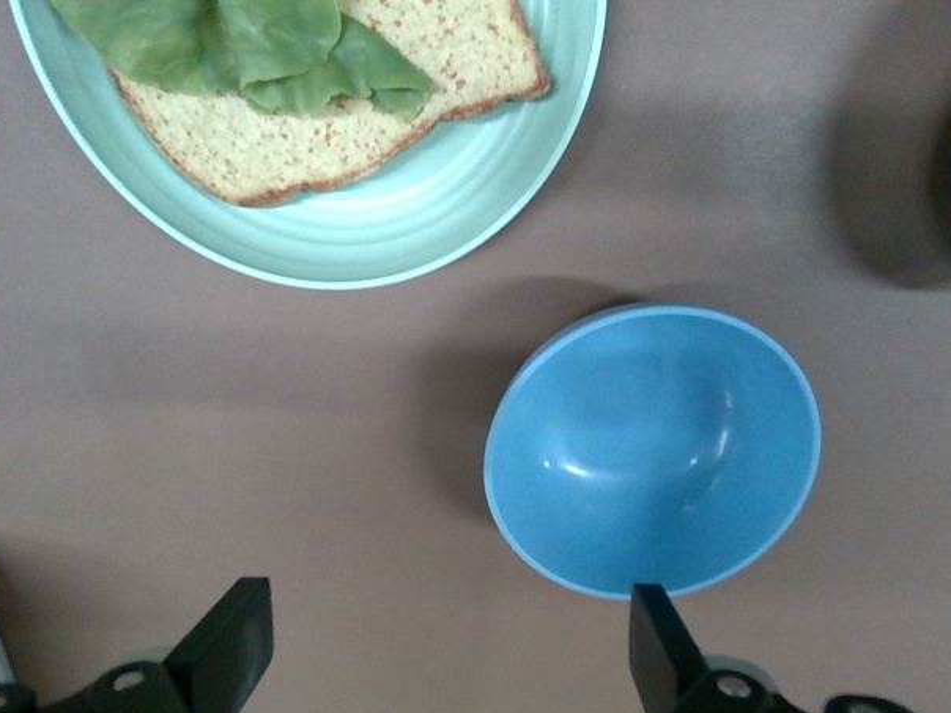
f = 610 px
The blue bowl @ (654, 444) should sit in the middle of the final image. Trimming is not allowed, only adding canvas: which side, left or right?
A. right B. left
A

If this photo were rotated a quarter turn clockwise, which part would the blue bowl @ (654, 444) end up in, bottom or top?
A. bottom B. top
A

